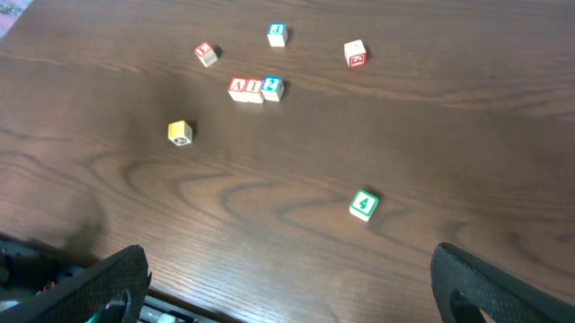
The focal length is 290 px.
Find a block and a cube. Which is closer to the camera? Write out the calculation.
Block: at (354, 49), depth ≈ 50.1 cm
Cube: at (364, 203), depth ≈ 39.5 cm
Depths: 39.5 < 50.1
Closer to the camera: cube
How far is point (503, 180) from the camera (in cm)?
39.9
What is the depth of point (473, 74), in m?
0.471
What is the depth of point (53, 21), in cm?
77.2
